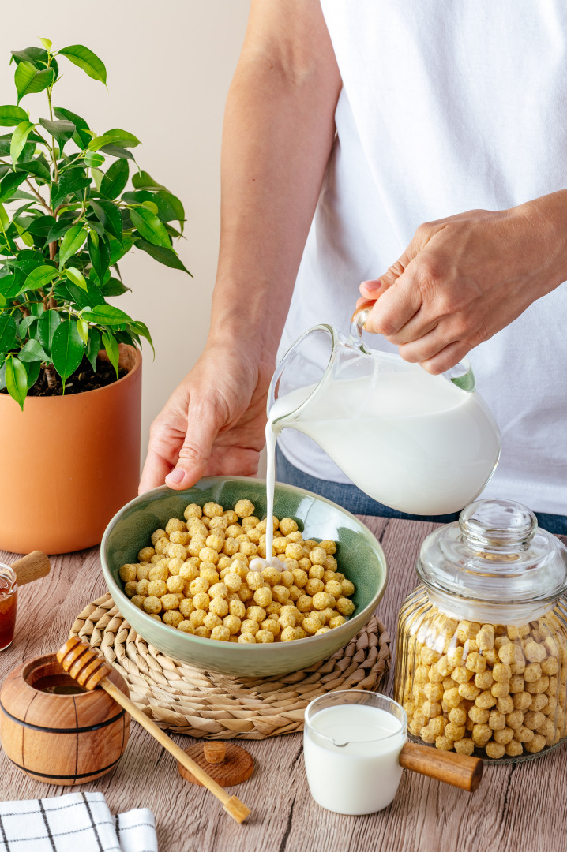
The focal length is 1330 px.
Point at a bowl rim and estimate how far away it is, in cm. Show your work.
Location: (235, 645)
Opposite edges: (103, 553), (386, 578)
Size in pixels = sqrt((386 - 103)^2 + (578 - 553)^2) = 284 px
Real size: about 19.5 cm
Distance = focal length * real size / size in pixels = 1330 * 19.5 / 284 = 91.3 cm
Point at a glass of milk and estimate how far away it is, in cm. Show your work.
Location: (354, 751)
Opposite edges: (351, 813), (356, 690)
Size in pixels = sqrt((356 - 351)^2 + (813 - 690)^2) = 123 px
Real size: about 7.7 cm
Distance = focal length * real size / size in pixels = 1330 * 7.7 / 123 = 83.3 cm
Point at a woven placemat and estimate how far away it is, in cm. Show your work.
Location: (226, 693)
Opposite edges: (70, 632), (374, 689)
Size in pixels = sqrt((374 - 70)^2 + (689 - 632)^2) = 309 px
Real size: about 21.8 cm
Distance = focal length * real size / size in pixels = 1330 * 21.8 / 309 = 93.8 cm
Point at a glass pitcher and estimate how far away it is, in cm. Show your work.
Location: (387, 419)
Opposite edges: (283, 358), (488, 479)
Size in pixels = sqrt((488 - 283)^2 + (479 - 358)^2) = 238 px
Real size: about 16.3 cm
Distance = focal length * real size / size in pixels = 1330 * 16.3 / 238 = 91.1 cm
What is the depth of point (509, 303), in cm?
92.3
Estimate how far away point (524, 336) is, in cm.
114.6
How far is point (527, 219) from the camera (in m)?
0.925
